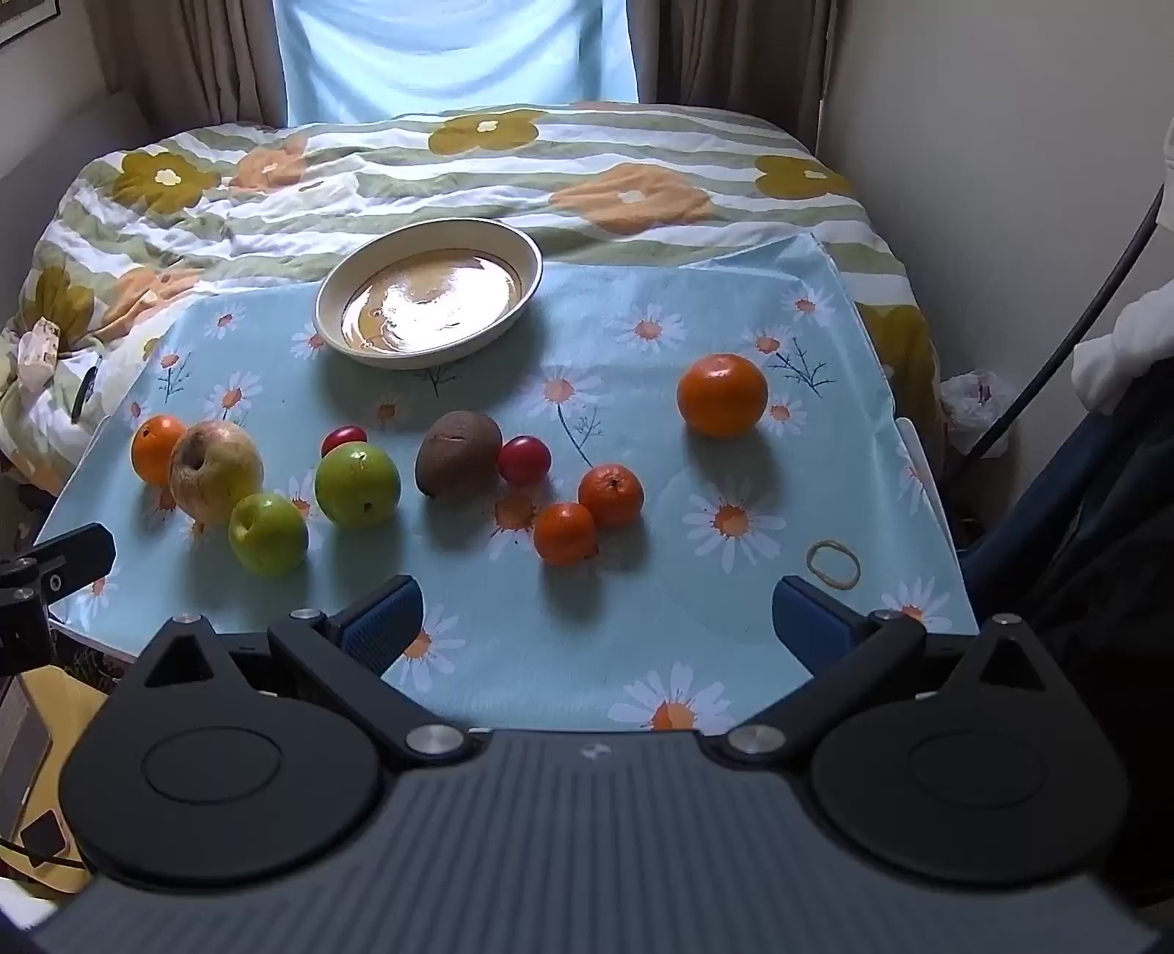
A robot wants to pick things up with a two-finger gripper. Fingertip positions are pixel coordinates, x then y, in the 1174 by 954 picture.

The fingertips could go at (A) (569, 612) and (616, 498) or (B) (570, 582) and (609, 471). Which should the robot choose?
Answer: B

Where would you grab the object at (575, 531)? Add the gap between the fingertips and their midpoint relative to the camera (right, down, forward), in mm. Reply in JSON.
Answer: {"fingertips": [[555, 499], [624, 552]], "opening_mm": 55, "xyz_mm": [-2, 44, 323]}

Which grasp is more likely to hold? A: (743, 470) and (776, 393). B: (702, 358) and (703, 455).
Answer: B

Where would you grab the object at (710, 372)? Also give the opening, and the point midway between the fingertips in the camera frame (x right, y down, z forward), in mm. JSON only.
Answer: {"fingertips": [[668, 385], [772, 426]], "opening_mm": 76, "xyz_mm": [86, -31, 363]}

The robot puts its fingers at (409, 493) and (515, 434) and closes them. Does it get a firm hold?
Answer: No

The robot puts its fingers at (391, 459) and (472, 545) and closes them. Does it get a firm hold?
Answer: No

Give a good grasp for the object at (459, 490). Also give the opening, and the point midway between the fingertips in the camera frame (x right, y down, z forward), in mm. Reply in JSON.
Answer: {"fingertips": [[488, 507], [566, 439]], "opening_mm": 70, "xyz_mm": [-41, 14, 347]}

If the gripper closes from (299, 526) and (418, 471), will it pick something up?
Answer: No

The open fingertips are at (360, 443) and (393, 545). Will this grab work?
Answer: Yes

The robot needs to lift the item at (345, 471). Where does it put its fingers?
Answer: [[307, 495], [426, 502]]

